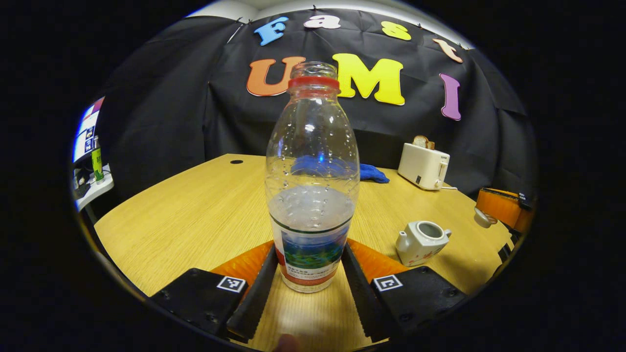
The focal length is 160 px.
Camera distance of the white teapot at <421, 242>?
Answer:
Roughly 12.7 cm
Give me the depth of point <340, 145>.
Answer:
Roughly 7.7 cm
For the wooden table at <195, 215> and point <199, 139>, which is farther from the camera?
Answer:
Point <199, 139>
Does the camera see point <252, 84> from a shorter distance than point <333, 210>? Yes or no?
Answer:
No
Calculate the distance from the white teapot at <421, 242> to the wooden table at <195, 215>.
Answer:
Roughly 35.0 cm
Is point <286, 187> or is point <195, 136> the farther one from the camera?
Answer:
Point <195, 136>
